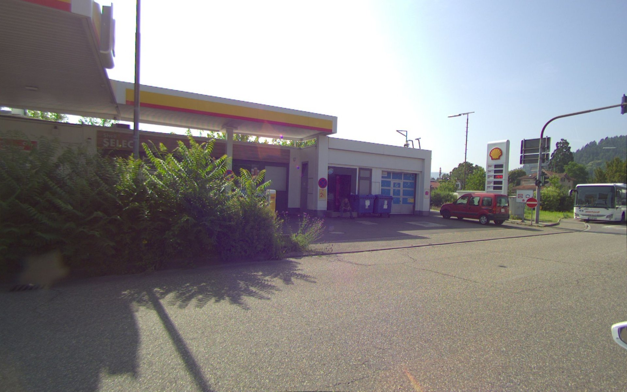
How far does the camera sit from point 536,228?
16.9 metres

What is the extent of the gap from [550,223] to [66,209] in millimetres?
23425

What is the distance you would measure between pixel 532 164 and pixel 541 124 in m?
2.41

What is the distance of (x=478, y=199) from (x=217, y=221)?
1665cm

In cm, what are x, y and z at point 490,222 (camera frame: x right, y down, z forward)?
(1002, 134, 1849)

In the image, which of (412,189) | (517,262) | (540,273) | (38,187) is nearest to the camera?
(38,187)

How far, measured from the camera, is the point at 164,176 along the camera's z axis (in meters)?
6.82

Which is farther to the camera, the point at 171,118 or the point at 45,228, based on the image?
the point at 171,118

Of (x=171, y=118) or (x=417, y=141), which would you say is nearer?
(x=171, y=118)

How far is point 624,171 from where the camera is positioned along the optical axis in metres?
45.1

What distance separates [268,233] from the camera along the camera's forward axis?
8.02 metres

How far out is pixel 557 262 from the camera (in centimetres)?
786

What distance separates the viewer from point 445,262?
7.59 meters

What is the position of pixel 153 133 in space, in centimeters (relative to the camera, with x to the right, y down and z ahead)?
(-819, -314, 1625)

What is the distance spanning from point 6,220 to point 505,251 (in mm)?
11461

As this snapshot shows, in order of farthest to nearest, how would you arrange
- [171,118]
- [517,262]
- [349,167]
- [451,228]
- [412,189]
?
[412,189], [349,167], [171,118], [451,228], [517,262]

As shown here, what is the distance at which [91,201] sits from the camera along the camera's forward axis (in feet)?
19.9

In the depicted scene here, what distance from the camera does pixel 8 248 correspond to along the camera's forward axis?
5.30 m

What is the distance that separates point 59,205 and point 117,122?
556 inches

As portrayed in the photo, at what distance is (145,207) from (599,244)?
46.6 feet

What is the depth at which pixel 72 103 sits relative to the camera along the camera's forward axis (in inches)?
571

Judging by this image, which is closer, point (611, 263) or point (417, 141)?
point (611, 263)

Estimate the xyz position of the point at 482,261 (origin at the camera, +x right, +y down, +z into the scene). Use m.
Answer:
(3.97, 1.44, 7.68)
